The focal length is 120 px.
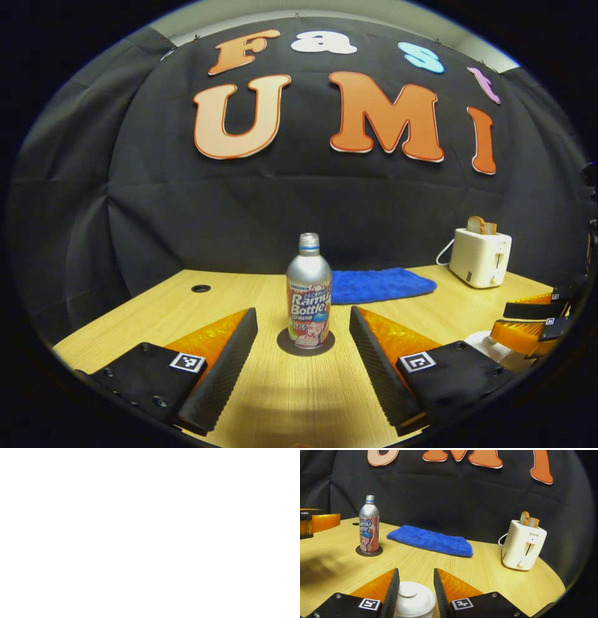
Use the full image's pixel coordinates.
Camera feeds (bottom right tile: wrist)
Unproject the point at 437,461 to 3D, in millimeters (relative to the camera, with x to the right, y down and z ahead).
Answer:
(-29, -349, 424)

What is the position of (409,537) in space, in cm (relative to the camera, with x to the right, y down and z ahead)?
(-15.7, 1.9, 46.3)

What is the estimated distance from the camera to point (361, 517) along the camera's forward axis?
0.859 ft

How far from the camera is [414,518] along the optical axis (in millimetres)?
563

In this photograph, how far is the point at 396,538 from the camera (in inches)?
17.31

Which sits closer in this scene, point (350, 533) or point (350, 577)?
point (350, 577)

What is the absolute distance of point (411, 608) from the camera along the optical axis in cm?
12.4

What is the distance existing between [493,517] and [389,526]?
0.520 m

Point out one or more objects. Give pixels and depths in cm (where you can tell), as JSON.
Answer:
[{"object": "fluffy blue towel", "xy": [430, 541], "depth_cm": 46.5}, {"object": "white teacup", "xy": [414, 615]}, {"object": "boxy white toaster", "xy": [522, 545]}]

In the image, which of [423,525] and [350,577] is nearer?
[350,577]

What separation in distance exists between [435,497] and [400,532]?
23.6cm

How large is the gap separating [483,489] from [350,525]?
0.683m

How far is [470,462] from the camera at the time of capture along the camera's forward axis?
0.401 metres

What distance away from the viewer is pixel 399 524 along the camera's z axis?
1.945ft

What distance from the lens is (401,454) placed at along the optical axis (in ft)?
1.382

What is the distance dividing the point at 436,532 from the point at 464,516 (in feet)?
0.497

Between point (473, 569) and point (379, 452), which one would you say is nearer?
point (473, 569)

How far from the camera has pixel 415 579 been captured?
26.1cm
